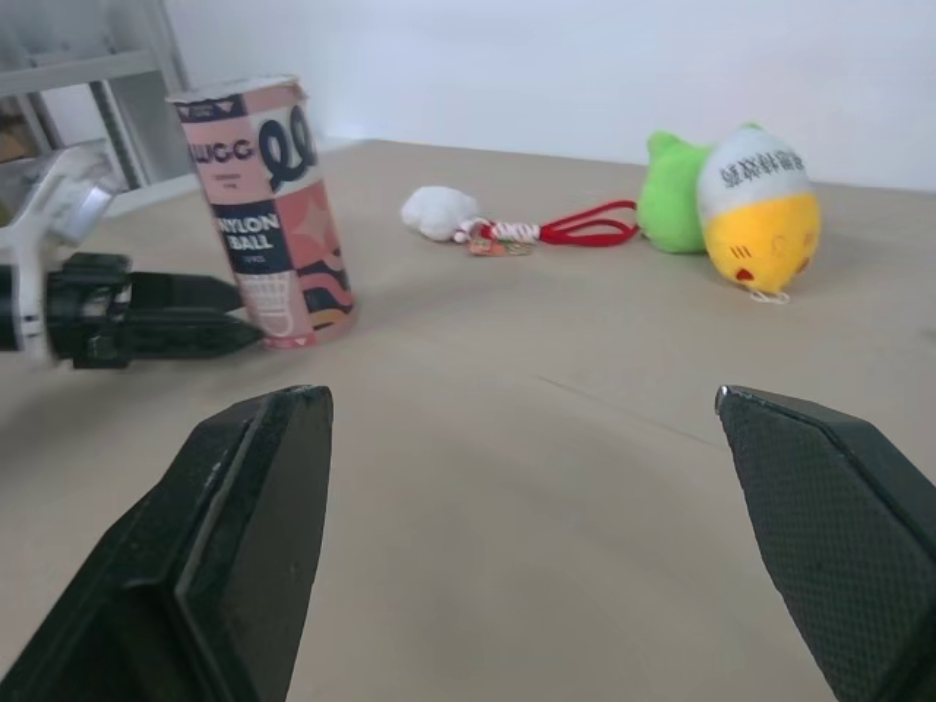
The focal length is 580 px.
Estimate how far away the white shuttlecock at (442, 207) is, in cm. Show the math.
Real size ≈ 4.5 cm
Edges: (426, 236), (453, 189)
Size in the image = √((453 − 426)² + (236 − 189)²) = 54 px
Depth = focal length × real size / size in the image = 580 × 4.5 / 54 = 48.3 cm
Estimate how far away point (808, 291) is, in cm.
33.8
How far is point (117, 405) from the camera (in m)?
0.312
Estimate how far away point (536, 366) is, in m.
0.302
